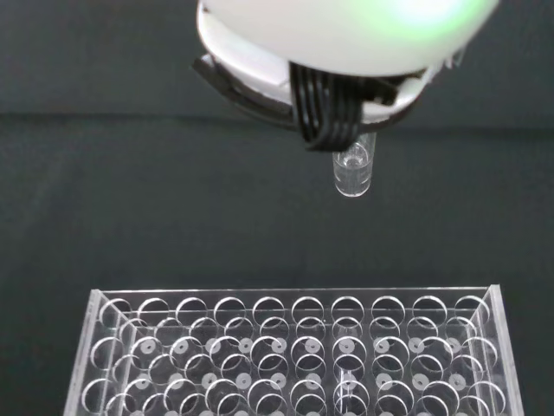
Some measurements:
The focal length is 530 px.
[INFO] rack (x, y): x=295, y=355
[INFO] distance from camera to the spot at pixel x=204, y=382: 0.357 m.
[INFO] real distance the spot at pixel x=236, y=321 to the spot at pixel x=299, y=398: 0.065 m.
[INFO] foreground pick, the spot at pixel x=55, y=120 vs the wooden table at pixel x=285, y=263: Not in frame.
